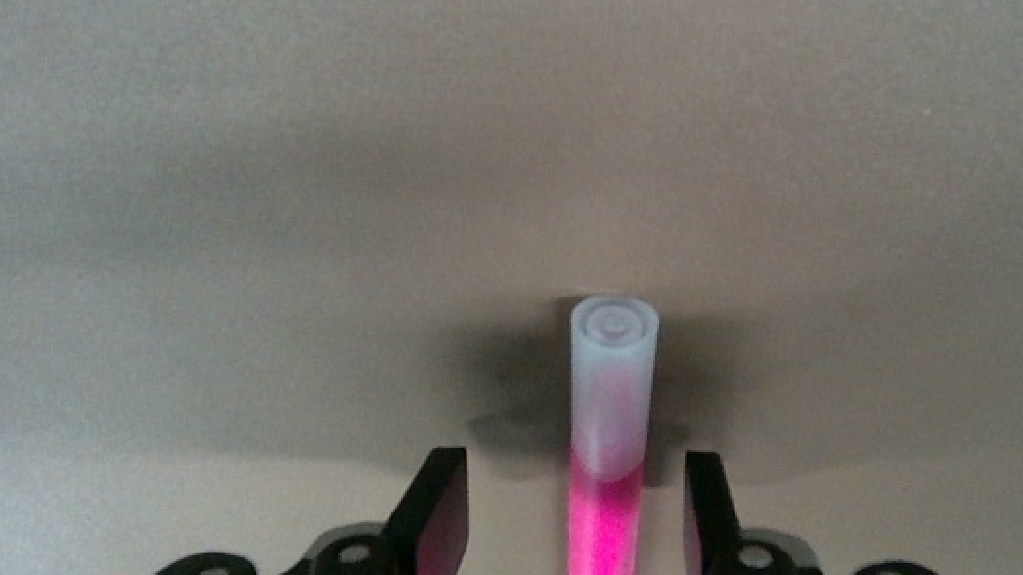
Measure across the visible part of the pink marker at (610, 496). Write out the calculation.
Actual size: about 1.5 cm
Opposite edges: (568, 496), (640, 497)
Apparent size = sqrt((640 - 568)^2 + (497 - 496)^2) = 72 px
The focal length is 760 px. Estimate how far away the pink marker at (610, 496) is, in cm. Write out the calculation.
Depth = focal length * actual size / apparent size = 760 * 1.5 / 72 = 15.8 cm
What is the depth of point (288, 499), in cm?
17.7
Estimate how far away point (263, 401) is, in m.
0.16
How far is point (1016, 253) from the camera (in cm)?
13.0
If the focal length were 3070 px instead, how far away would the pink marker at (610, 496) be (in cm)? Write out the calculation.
Depth = focal length * actual size / apparent size = 3070 * 1.5 / 72 = 64.0 cm
